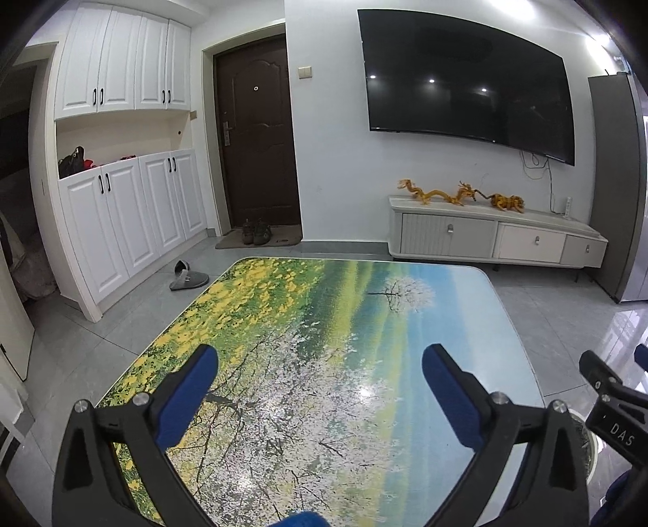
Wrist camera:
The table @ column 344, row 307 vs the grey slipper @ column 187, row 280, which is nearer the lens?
Looks like the table.

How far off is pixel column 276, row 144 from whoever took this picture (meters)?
I'd estimate 2.05 m.

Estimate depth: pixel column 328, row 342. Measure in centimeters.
Roughly 34 cm from the viewpoint.

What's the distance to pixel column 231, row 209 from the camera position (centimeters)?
About 247 cm.

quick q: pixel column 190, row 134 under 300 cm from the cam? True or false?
True

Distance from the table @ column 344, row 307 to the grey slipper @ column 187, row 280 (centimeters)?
Approximately 135 cm.

